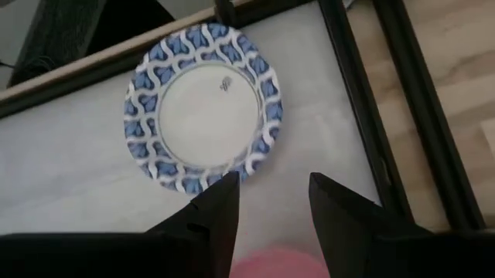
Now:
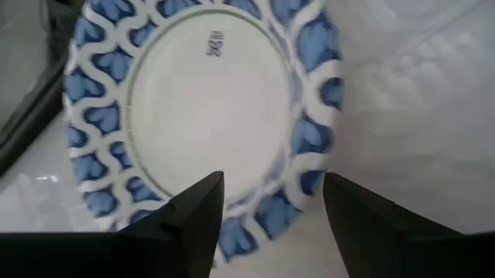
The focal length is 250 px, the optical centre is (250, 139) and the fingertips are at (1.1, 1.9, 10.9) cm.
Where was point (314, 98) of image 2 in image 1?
[267, 132]
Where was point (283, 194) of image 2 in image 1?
[244, 167]
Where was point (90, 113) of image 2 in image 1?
[142, 97]
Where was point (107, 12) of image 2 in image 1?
[174, 48]
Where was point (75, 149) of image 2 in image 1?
[128, 115]
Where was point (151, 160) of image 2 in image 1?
[171, 136]
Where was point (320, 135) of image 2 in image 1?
[265, 147]
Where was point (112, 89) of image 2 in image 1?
[158, 87]
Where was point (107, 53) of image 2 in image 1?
[163, 67]
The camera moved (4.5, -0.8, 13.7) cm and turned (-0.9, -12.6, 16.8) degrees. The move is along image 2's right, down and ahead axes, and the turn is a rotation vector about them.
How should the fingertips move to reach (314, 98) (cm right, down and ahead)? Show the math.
In image 1: (267, 132)
Lens distortion: small, but the parallax is too slight for a reliable depth
Depth by eye ≈ 9.4 cm
Right of the camera = (x − centre x) × depth ÷ focal length = (314 − 250) × 9.4 ÷ 250 = 2.4 cm
Down from the camera = (y − centre y) × depth ÷ focal length = (98 − 139) × 9.4 ÷ 250 = -1.5 cm
From the fingertips = (right, down, depth) − fingertips = (2.4, -1.5, 9.4) − (1.1, 1.9, 10.9) = (1.3, -3.4, -1.5) cm
Between the fingers? no
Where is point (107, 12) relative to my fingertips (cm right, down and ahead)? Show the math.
In image 1: (174, 48)
Lens distortion: small
Without the rotation = (174, 48) rotated by (0.9, 12.6, -16.8) degrees = (208, 65)
Disparity in x = 208 − 107 = 101 px
Pixels from centre = 208 − 250 = -42 px
Depth = (focal length × move right − pixels from centre × move ahead) ÷ disparity = (250 × 4.5 − (-42) × 13.7) ÷ 101 = (1125 − (-575.4)) ÷ 101 = 1700.4 ÷ 101 = 16.8 cm
Right of the camera ≈ -9.8 cm
Down from the camera ≈ -8.7 cm
From the fingertips = (right, down, depth) − fingertips = (-9.8, -8.7, 16.8) − (1.1, 1.9, 10.9) = (-10.9, -10.6, 5.9) cm
Between the fingers? no
